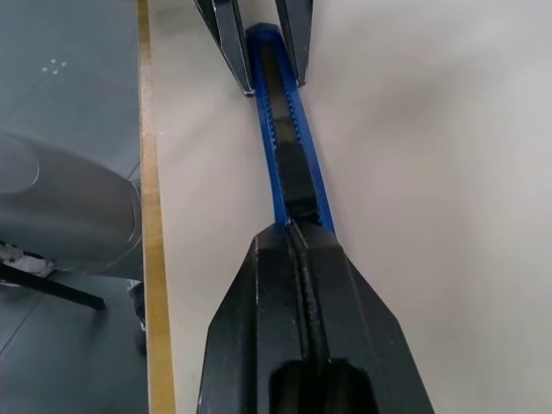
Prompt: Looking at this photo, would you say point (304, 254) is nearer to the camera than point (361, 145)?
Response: Yes.

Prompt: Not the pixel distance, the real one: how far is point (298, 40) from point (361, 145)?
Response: 4.4 centimeters.

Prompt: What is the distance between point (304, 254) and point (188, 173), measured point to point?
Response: 7.2 centimeters.

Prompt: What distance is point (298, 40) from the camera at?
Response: 14.0 centimeters.

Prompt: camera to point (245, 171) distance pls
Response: 13.5 centimeters.

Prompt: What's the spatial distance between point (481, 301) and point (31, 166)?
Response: 30.8 centimeters.

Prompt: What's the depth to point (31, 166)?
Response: 29.3 centimeters.

